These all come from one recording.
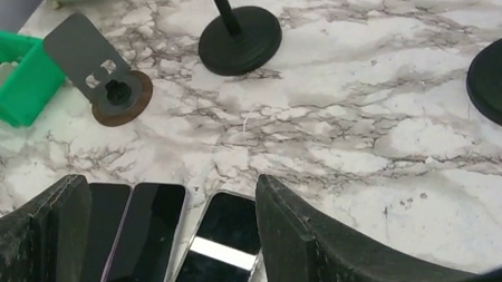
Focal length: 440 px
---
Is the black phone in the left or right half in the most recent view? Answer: left
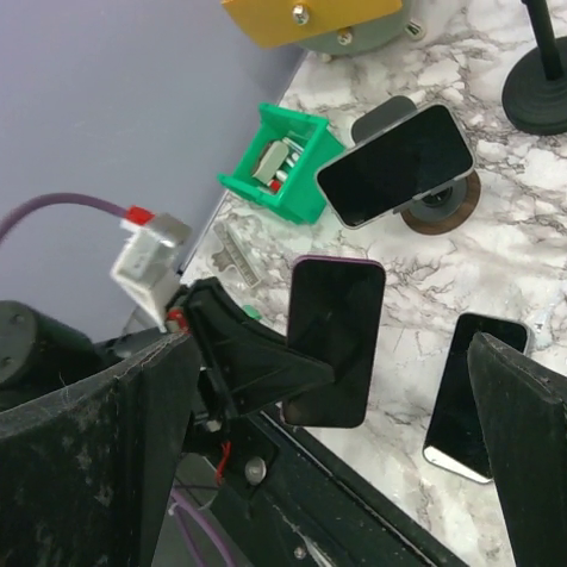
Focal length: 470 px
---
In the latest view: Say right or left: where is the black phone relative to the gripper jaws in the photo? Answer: right
